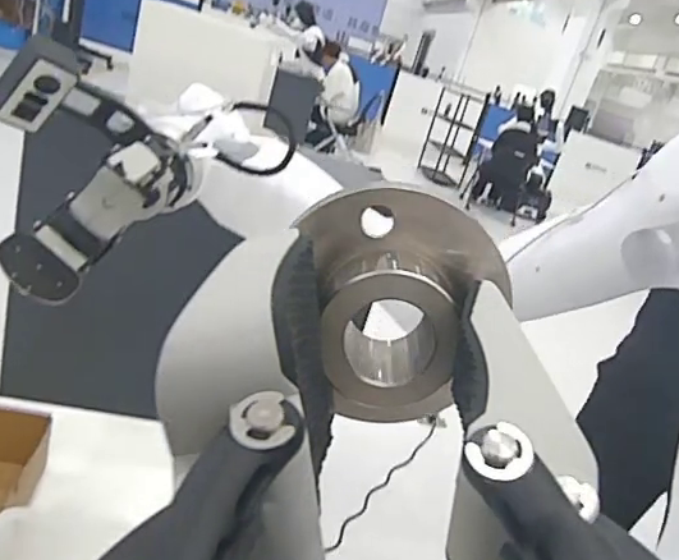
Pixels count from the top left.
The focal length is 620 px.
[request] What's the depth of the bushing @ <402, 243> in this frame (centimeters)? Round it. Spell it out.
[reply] Thirteen centimetres
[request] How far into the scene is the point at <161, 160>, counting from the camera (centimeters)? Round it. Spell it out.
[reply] Forty-seven centimetres
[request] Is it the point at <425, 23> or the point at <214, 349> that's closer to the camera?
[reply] The point at <214, 349>
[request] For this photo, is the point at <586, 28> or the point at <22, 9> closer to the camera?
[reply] The point at <22, 9>
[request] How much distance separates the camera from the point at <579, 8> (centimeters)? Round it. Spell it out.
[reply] Seven hundred thirty-four centimetres
